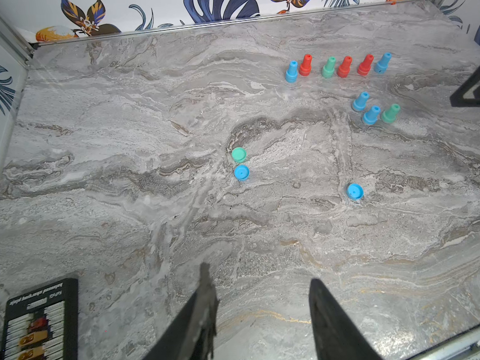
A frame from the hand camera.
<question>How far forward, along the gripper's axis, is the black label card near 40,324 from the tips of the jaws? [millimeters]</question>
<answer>About 83 mm along the axis.</answer>
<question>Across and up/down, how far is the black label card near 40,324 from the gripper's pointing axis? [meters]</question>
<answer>Shift 0.260 m to the left and 0.173 m down.</answer>
